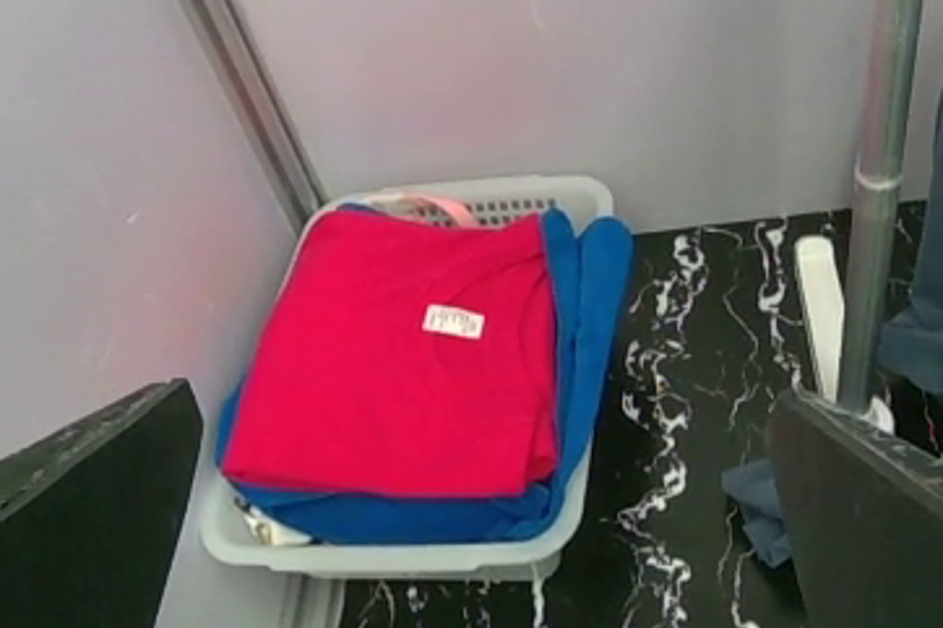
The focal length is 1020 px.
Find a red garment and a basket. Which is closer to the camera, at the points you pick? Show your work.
Red garment: pixel (371, 397), depth ≈ 70.1 cm
Basket: pixel (498, 201), depth ≈ 85.6 cm
Depths: 70.1 < 85.6
Answer: red garment
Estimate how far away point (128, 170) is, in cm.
65.1
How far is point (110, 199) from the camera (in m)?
0.625
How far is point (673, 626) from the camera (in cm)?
67.1
